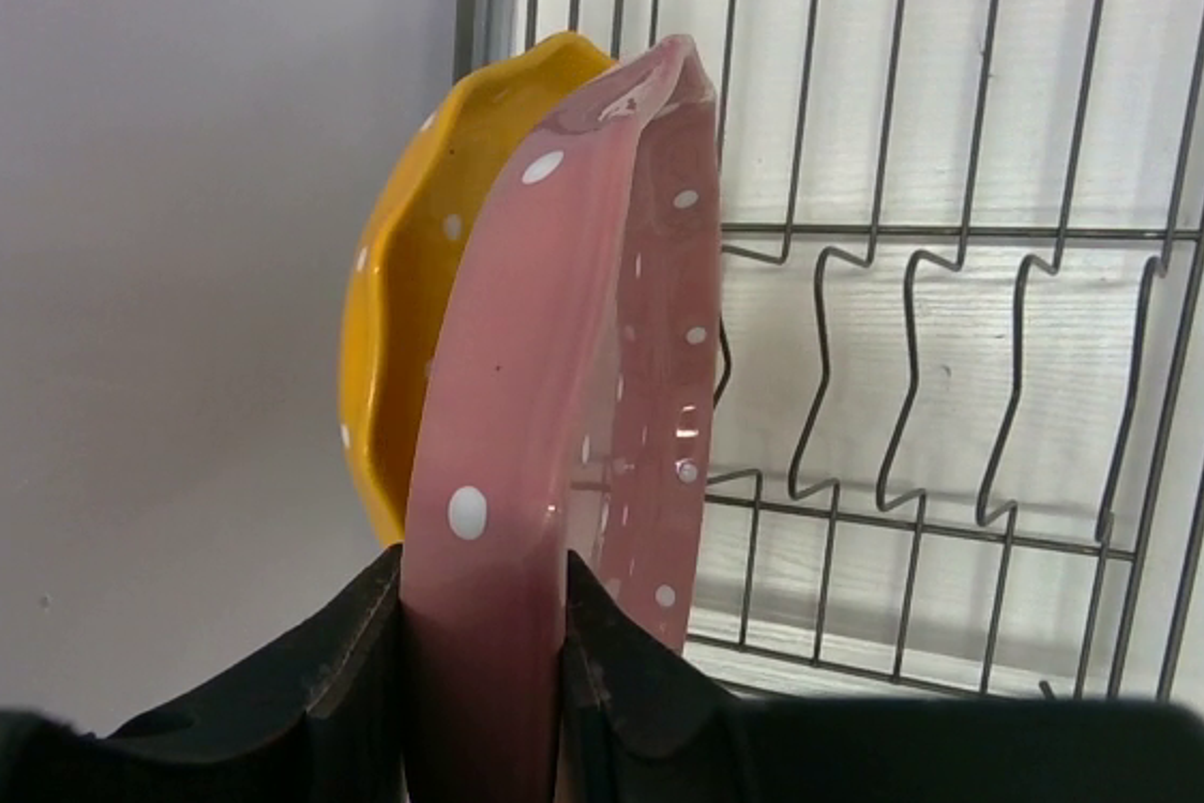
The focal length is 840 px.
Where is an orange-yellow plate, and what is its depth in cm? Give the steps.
Position in the image: (418, 230)
Endpoints: (348, 463), (530, 50)
Size in pixels = √((530 - 348)² + (463 - 50)²) = 451 px
True size ≈ 12.2 cm
Distance from the camera = focal length × true size / size in pixels = 840 × 12.2 / 451 = 22.7 cm
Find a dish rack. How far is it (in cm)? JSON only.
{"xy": [960, 485], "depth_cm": 32.6}
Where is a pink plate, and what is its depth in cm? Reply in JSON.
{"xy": [564, 427], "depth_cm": 10.3}
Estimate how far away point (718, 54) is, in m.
0.340
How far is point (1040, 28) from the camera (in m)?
0.296
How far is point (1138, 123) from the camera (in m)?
0.289
